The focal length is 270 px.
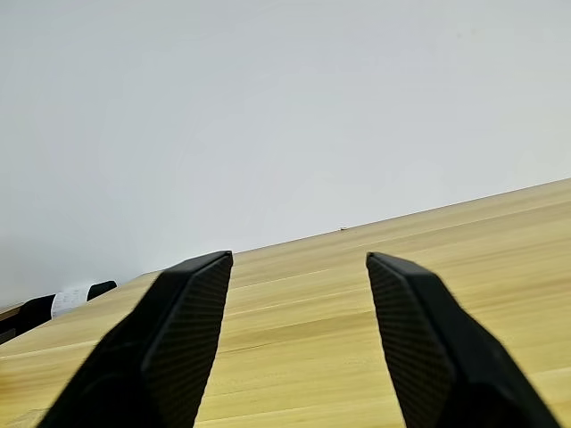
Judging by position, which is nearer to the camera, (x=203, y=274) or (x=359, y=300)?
(x=203, y=274)

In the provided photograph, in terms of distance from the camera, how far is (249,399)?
23.4 cm

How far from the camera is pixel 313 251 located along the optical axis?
25.09 inches

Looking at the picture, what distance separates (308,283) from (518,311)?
276 mm

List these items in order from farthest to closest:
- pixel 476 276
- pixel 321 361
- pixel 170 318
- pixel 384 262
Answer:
pixel 476 276 → pixel 321 361 → pixel 384 262 → pixel 170 318

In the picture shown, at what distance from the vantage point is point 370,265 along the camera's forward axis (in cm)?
9.7

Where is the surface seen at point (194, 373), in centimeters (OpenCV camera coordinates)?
(-2.5, 3.7, 7.1)

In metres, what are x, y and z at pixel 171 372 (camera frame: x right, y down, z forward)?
(-0.026, 0.032, 0.060)

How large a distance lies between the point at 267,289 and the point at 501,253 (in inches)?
14.49

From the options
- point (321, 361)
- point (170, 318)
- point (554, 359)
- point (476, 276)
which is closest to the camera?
point (170, 318)

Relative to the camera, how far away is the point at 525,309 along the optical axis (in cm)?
26.1

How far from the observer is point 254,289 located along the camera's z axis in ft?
1.635

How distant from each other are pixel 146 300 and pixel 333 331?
27.3 centimetres

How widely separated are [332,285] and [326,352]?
0.167 m

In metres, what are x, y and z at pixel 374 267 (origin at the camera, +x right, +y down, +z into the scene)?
(0.029, 0.013, 0.092)

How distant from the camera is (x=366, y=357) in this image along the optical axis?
25.1 cm

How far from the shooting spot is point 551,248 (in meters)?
0.369

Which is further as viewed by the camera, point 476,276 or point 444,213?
point 444,213

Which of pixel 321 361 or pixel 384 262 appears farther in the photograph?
pixel 321 361

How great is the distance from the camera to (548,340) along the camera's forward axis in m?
0.214

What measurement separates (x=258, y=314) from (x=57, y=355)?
0.330 metres

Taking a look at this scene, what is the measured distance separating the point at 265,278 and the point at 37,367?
1.220 ft

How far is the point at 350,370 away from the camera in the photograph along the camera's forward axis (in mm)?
239
